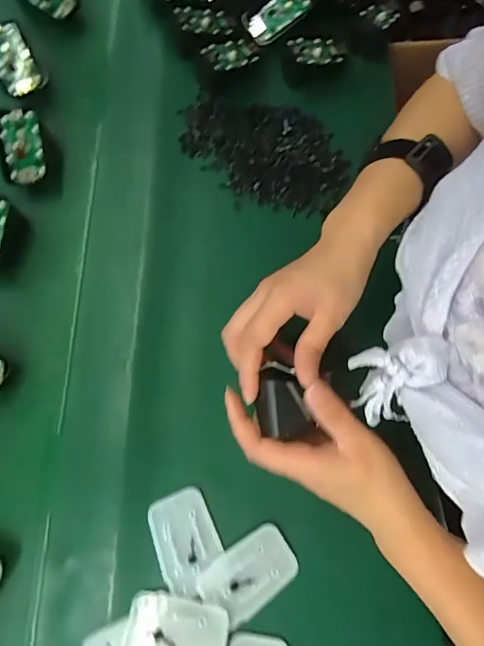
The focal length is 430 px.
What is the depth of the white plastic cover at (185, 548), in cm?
32.6
